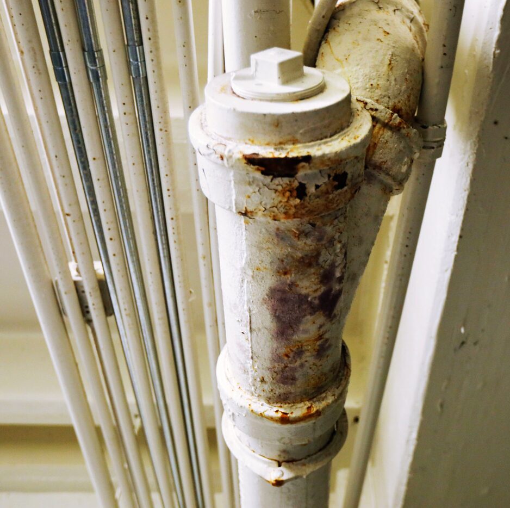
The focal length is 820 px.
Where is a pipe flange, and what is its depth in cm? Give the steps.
Pixel: (281, 170)
Edges: (199, 173), (362, 167)
Size in the image = sqrt((362 - 199)^2 + (173 - 167)^2) = 163 px
True size: about 13.8 cm
Depth = focal length * true size / size in the image = 820 * 13.8 / 163 = 69.4 cm
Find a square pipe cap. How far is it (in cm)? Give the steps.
Pixel: (278, 76)
Edges: (232, 78), (323, 78)
Size in the image = 323 - 232 = 91 px
True size: about 7.9 cm
Depth = focal length * true size / size in the image = 820 * 7.9 / 91 = 71.2 cm
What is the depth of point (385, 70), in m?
0.800
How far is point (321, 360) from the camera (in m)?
0.851
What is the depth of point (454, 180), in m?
0.984
